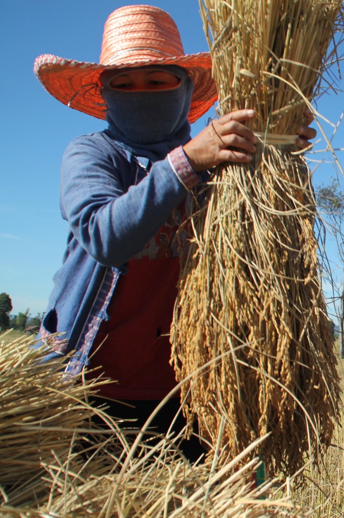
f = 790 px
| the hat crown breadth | 18 cm. |
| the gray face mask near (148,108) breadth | 19 cm. |
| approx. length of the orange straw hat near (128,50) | 42 cm. |
